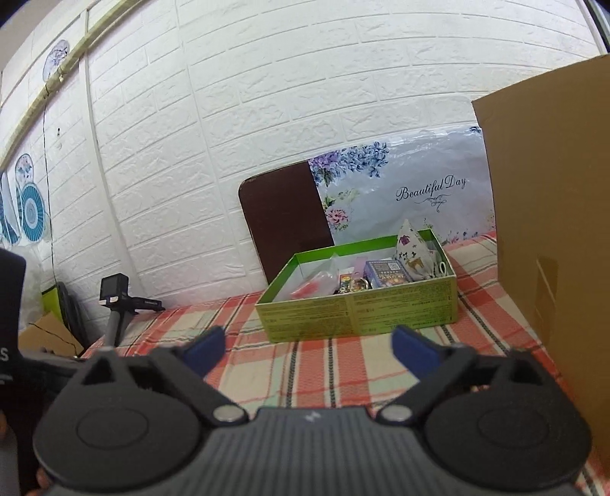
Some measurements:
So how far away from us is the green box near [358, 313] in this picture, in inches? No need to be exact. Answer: I'd say 14in.
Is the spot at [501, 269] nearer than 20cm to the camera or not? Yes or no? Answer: no
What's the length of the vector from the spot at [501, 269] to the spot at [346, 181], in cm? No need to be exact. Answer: ~34cm
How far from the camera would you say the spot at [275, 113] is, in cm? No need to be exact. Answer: 54cm, roughly.
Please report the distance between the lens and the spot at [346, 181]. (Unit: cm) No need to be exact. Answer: I'd estimate 56cm.
